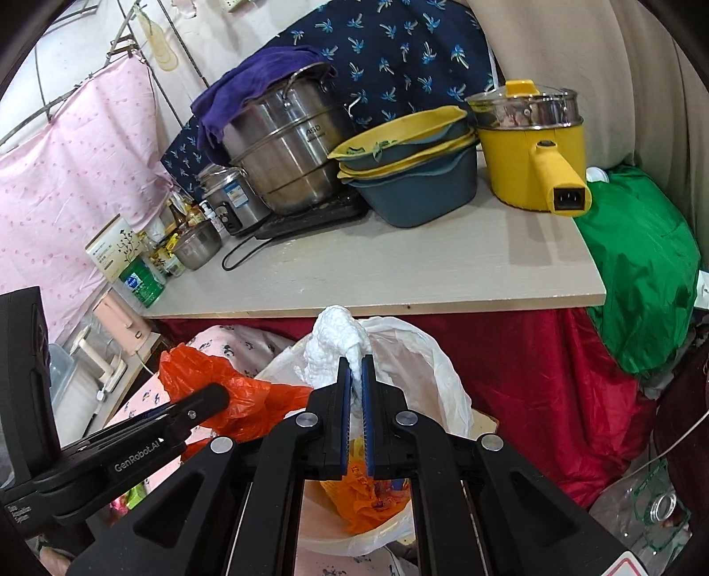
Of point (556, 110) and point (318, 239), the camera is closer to point (556, 110).
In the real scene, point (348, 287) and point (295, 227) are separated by 26.4 centimeters, point to point.
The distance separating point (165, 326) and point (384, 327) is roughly 100.0 centimeters.
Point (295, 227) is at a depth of 55.4 centimeters.
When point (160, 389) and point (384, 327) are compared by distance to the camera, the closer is point (384, 327).
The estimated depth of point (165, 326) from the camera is 89.8 centimeters.
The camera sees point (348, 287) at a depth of 35.9 centimeters.
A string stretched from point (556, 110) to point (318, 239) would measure 45.9 centimeters.
